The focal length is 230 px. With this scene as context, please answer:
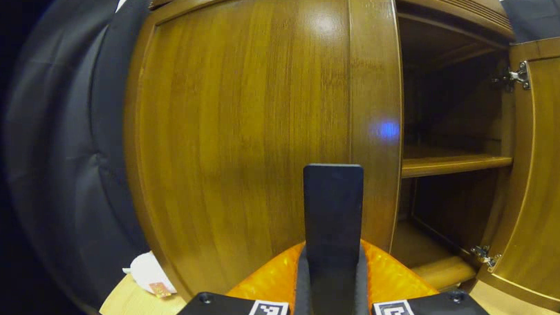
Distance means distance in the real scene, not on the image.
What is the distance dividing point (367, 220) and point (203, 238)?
0.171 metres

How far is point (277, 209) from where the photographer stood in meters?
0.192

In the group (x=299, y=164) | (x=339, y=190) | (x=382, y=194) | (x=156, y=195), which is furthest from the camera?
(x=156, y=195)

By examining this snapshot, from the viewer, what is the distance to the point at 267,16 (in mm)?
170

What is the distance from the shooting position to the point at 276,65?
0.176 metres

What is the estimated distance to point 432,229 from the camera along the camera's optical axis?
1.491 feet

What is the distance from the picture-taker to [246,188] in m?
0.199

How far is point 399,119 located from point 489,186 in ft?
1.135

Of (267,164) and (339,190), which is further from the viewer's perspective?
(267,164)

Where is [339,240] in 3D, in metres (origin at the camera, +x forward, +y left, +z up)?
(0.116, -0.032, -0.055)

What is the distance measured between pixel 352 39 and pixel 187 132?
0.587ft

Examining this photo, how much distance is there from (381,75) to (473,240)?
456 millimetres

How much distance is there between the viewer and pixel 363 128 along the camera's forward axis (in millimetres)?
157

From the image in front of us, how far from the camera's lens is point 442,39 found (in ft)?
0.773

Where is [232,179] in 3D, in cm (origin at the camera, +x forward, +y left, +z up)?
(20.1, 4.4, -2.3)

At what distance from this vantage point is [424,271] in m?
0.339

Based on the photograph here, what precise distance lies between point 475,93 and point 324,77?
0.387 m

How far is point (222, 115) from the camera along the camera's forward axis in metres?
0.195

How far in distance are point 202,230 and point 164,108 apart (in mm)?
148

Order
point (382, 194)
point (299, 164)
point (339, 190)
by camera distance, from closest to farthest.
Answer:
1. point (339, 190)
2. point (382, 194)
3. point (299, 164)

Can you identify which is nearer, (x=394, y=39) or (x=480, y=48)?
(x=394, y=39)

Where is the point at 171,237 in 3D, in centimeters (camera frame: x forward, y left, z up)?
(23.3, 13.9, -11.1)

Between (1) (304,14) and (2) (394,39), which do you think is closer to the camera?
(2) (394,39)
